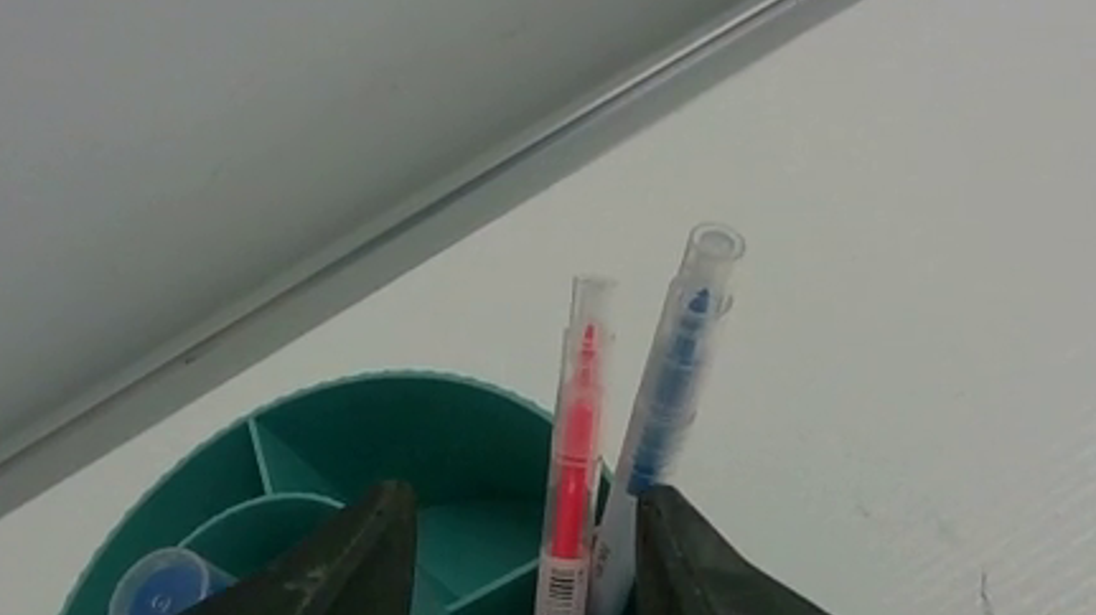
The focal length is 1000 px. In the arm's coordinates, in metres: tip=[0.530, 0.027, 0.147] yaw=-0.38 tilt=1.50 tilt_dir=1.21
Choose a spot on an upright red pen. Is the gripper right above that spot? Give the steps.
Upright red pen: pixel (570, 512)
Going straight down, the gripper lands at: (603, 611)
Error right in the picture ~ -0.001 m
Error up in the picture ~ 0.014 m
Picture right, in the arm's axes = (cos(yaw), sin(yaw)) = (cos(-0.38), sin(-0.38)) = (0.929, -0.371)
Picture up, in the arm's axes = (-sin(yaw), cos(yaw)) = (0.371, 0.929)
Move = error right * picture right + error up * picture up = -0.001 * (0.929, -0.371) + 0.014 * (0.371, 0.929) = (0.004, 0.013) m
Goal = tip + move = (0.530, 0.027) + (0.004, 0.013) = (0.534, 0.040) m
Length of the move = sqrt(0.004**2 + 0.013**2) = 0.014 m
Lined up (within 0.02 m)? 0.014 < 0.02, so yes
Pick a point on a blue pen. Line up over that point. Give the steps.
Blue pen: pixel (675, 362)
Going straight down, the gripper lands at: (603, 611)
Error right in the picture ~ 0.027 m
Error up in the picture ~ 0.017 m
Picture right, in the arm's axes = (cos(yaw), sin(yaw)) = (cos(-0.38), sin(-0.38)) = (0.929, -0.371)
Picture up, in the arm's axes = (-sin(yaw), cos(yaw)) = (0.371, 0.929)
Move = error right * picture right + error up * picture up = 0.027 * (0.929, -0.371) + 0.017 * (0.371, 0.929) = (0.031, 0.006) m
Goal = tip + move = (0.530, 0.027) + (0.031, 0.006) = (0.561, 0.033) m
Length of the move = sqrt(0.031**2 + 0.006**2) = 0.032 m
Lined up before moving (within 0.02 m)? 0.032 >= 0.02, so no
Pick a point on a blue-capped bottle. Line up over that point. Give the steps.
Blue-capped bottle: pixel (164, 593)
Going straight down, the gripper lands at: (603, 611)
Error right in the picture ~ -0.053 m
Error up in the picture ~ -0.010 m
Picture right, in the arm's axes = (cos(yaw), sin(yaw)) = (cos(-0.38), sin(-0.38)) = (0.929, -0.371)
Picture up, in the arm's axes = (-sin(yaw), cos(yaw)) = (0.371, 0.929)
Move = error right * picture right + error up * picture up = -0.053 * (0.929, -0.371) + (-0.010) * (0.371, 0.929) = (-0.053, 0.010) m
Goal = tip + move = (0.530, 0.027) + (-0.053, 0.010) = (0.477, 0.037) m
Length of the move = sqrt((-0.053)**2 + 0.010**2) = 0.054 m
Lined up before moving (within 0.02 m)? 0.054 >= 0.02, so no
